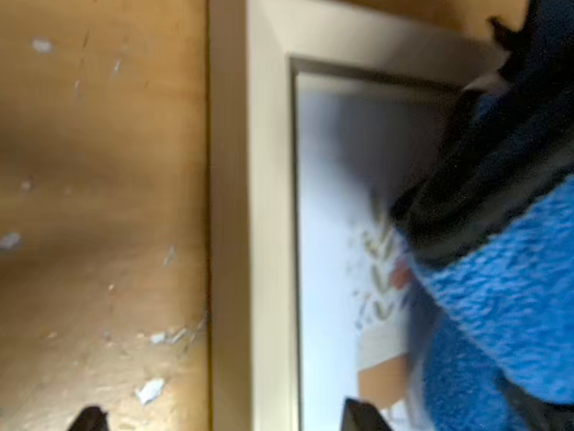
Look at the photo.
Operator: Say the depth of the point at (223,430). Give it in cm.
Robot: About 15.7cm.
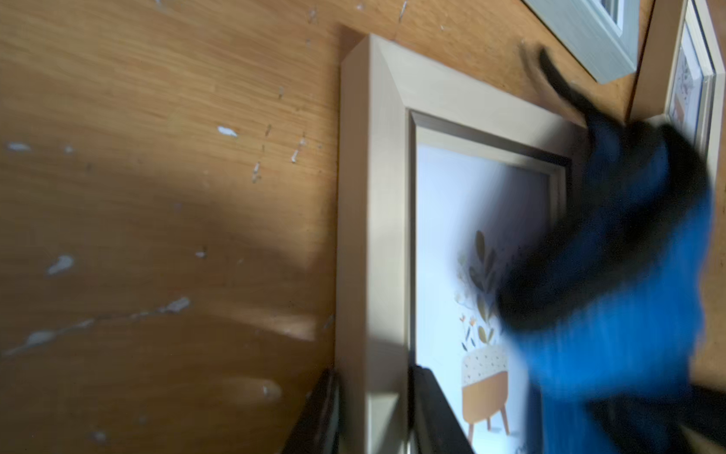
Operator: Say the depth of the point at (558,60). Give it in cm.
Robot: About 17.9cm.
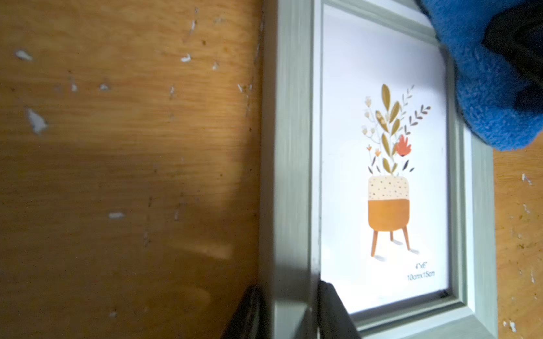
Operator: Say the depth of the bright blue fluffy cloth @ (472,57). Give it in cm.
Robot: About 11.7cm.
